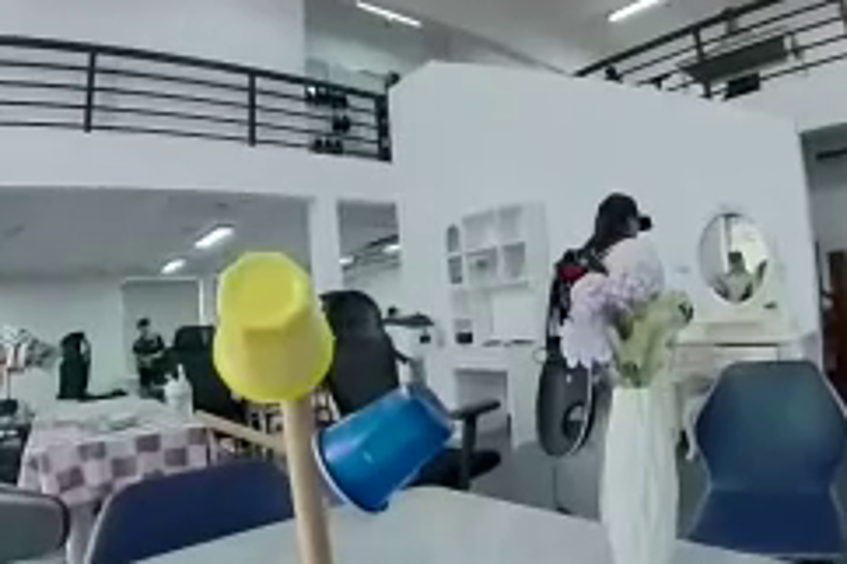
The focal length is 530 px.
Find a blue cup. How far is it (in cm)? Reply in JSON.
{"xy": [386, 450], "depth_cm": 33.6}
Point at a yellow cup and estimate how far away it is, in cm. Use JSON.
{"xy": [274, 331], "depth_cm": 26.0}
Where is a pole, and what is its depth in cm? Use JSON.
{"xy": [309, 513], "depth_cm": 34.8}
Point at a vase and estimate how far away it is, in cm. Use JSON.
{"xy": [642, 478], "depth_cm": 49.0}
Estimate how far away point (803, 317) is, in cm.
288.4
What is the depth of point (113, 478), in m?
1.452
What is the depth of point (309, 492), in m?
0.349
